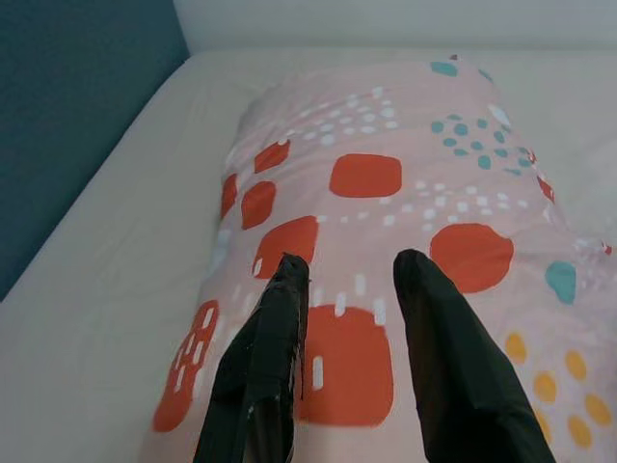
Depth reading at point <404, 96>, in centimetres?
=> 41.0
I'd like the distance from the camera to point <93, 316>. [centimetres]
=> 47.2
Depth estimate for point <364, 253>, please. [centimetres]
=> 27.1
Tell me how far into the scene point <415, 247> sits, measured from the camera. [centimetres]
=> 26.6
how much deeper in the frame is point <167, 204> than point <377, 236>
[centimetres]
=> 30.7
i need the depth for point <419, 132>
[centimetres]
=> 36.0
dist point <93, 316> to point <377, 236>, in centimetres?
=> 37.9
